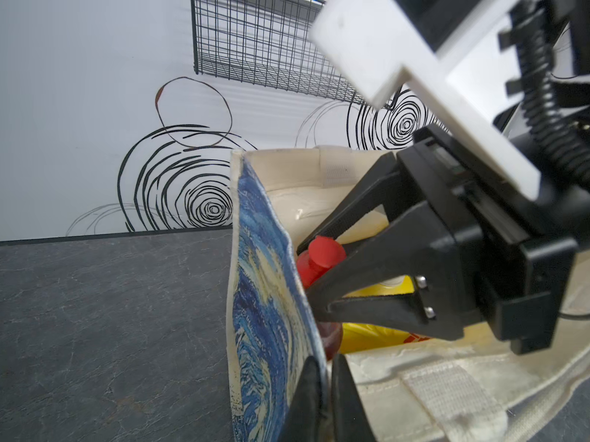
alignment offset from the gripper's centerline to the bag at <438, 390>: Right: 5.5 cm, then down: 3.3 cm.
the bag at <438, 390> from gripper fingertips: 6.5 cm.
